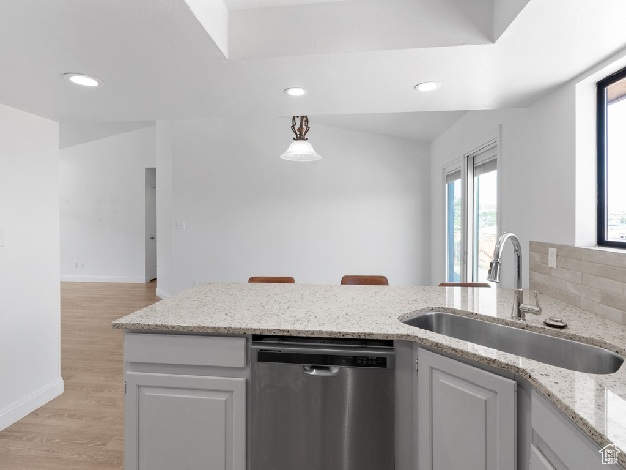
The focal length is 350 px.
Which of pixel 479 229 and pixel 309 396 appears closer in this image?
pixel 309 396

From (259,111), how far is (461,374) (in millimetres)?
2002

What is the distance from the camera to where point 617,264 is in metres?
1.46

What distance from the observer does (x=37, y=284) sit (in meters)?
2.50

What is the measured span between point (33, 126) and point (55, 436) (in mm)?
2060

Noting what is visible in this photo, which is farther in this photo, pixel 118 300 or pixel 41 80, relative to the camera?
pixel 118 300

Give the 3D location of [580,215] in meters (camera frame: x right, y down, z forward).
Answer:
(1.37, -0.10, 1.79)

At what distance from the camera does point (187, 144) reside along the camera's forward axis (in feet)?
17.2

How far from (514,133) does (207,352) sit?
246cm

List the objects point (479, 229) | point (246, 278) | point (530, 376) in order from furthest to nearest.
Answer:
point (246, 278), point (479, 229), point (530, 376)

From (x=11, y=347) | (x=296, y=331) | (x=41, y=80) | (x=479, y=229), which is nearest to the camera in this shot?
(x=296, y=331)

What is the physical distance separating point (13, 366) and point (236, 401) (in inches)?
75.1

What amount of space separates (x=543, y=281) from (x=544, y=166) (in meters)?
0.68

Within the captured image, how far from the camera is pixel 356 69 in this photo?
5.66ft

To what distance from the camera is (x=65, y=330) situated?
13.9ft

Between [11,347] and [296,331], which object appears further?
[11,347]

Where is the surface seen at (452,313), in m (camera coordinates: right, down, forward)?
(0.70, 0.39, 1.75)

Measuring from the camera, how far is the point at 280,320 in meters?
1.50

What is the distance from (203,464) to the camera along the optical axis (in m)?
1.45

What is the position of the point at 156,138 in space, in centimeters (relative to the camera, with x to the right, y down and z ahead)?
(-253, -156, 566)

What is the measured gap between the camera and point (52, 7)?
1209 mm

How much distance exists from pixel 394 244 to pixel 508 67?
350 cm

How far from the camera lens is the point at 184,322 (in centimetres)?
146
